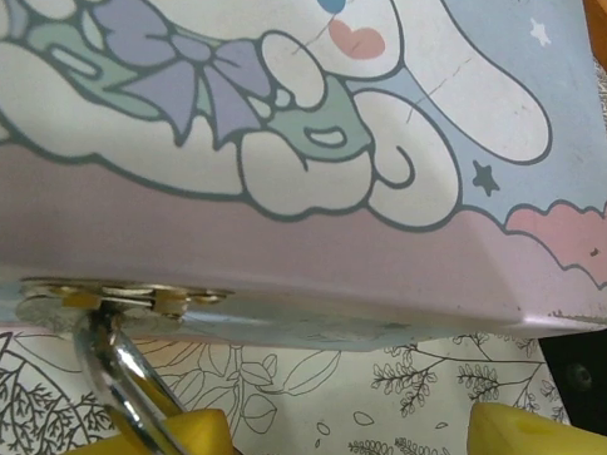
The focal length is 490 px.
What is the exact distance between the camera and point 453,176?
7.2 centimetres

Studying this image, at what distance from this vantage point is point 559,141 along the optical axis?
0.087m

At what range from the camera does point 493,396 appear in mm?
160

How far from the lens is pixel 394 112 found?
0.069m

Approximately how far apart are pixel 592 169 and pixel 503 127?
0.025 meters

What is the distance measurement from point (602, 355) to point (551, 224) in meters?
0.077

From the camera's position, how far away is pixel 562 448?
2.67 inches

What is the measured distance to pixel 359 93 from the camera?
2.64 inches

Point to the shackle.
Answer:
(139,396)

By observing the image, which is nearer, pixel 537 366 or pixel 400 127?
pixel 400 127

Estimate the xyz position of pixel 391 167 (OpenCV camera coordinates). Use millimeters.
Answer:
(12, -8, 66)

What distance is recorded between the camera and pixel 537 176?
8.1 cm

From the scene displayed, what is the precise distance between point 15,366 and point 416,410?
106 mm

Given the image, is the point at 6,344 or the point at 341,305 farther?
the point at 6,344

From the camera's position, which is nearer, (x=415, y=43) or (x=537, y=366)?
(x=415, y=43)

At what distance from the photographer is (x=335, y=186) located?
6.1 centimetres

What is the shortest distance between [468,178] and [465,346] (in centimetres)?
10.5

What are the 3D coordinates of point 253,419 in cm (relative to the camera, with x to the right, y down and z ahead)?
(-1.2, 4.8, 12.2)

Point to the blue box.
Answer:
(346, 246)
